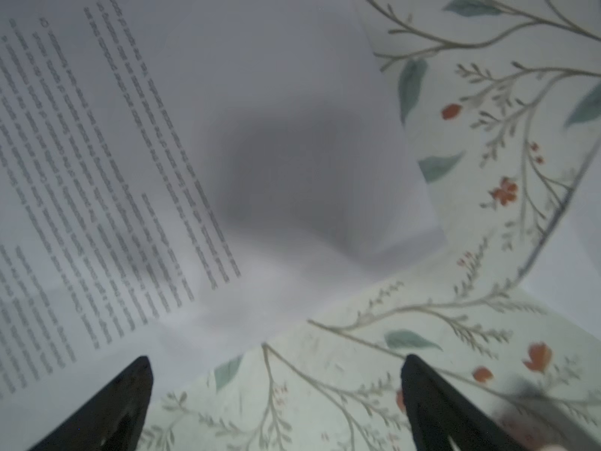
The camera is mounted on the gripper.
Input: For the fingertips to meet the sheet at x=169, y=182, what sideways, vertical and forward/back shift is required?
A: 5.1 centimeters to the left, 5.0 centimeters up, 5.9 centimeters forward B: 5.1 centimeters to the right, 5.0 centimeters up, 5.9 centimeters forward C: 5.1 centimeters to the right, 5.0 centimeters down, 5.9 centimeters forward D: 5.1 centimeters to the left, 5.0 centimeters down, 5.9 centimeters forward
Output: A
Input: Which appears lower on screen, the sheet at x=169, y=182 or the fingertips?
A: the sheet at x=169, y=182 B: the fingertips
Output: B
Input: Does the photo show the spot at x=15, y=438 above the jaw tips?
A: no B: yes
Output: A
